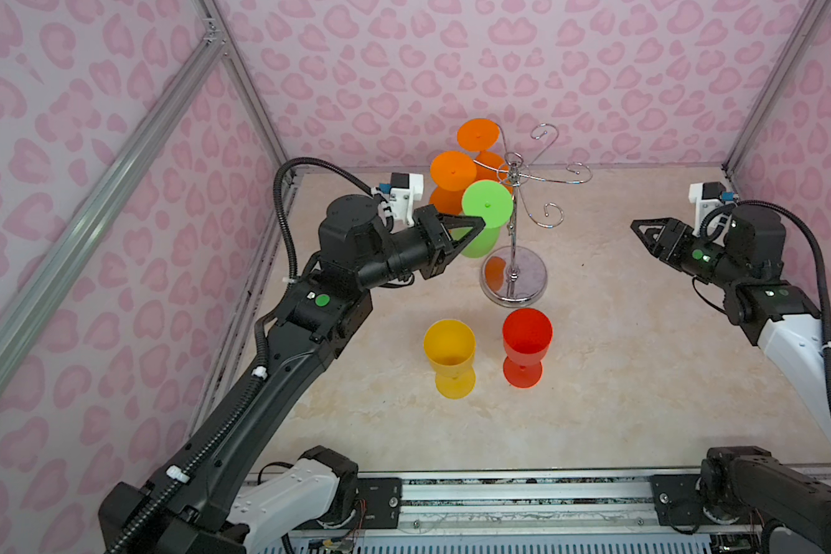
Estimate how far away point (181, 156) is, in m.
0.865
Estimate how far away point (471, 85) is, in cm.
107.6
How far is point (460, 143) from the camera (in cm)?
81.9
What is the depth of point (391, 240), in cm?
59.2
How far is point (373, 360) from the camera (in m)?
0.920
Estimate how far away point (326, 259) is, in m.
0.530
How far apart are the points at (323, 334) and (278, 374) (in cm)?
5.5
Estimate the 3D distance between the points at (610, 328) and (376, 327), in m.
0.474
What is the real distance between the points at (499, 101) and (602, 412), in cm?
70.3
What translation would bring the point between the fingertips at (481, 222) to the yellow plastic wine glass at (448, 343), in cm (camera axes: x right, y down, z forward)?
-5.8, 21.4, 13.5
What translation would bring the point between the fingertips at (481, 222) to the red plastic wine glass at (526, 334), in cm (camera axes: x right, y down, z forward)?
7.4, 18.7, 9.4
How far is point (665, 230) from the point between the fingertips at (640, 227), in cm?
7.1
